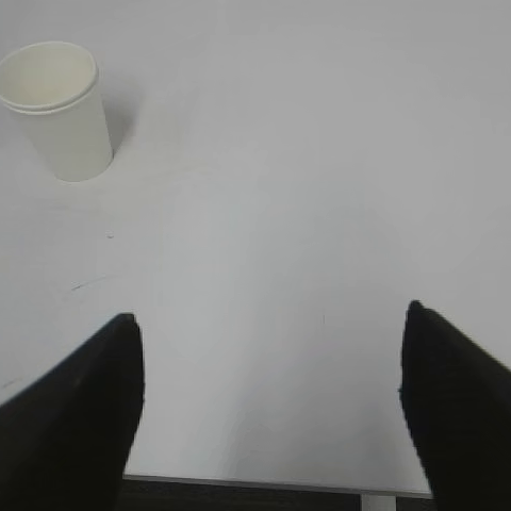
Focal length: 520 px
Along where the gripper points, the separation between its tips and the cup at [53, 108] is 0.258 meters.
To line the gripper up with the cup at [53, 108], it needs to move 0.141 meters left.
